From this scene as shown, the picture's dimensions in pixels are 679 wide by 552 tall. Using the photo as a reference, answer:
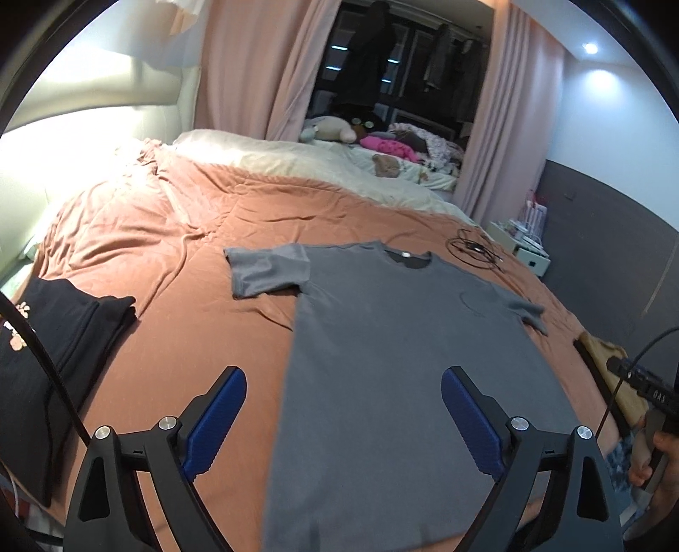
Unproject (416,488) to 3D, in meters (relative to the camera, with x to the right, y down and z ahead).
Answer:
(0.085, 0.219, 0.222)

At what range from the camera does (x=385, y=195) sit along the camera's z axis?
109.9 cm

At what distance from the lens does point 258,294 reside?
1.461ft

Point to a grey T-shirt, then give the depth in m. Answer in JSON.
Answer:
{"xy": [382, 347], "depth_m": 0.405}

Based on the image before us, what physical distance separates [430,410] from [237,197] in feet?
2.85

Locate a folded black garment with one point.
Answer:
(55, 347)

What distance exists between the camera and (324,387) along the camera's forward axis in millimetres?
319

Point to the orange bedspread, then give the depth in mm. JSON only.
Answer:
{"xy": [169, 237], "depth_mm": 533}

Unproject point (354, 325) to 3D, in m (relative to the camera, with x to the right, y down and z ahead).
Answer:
(0.025, 0.053, 0.437)

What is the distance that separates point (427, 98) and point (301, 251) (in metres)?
2.21

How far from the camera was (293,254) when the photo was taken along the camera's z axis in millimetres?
593

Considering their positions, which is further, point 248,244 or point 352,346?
point 248,244

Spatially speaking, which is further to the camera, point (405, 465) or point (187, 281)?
point (187, 281)

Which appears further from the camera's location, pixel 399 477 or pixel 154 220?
pixel 154 220

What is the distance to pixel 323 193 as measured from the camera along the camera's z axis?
3.029ft

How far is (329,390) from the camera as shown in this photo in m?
0.32

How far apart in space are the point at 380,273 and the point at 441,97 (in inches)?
80.89

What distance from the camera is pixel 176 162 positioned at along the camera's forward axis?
72.3 cm

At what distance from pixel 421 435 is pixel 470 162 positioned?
69.48 inches

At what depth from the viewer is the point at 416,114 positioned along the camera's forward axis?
6.666 feet
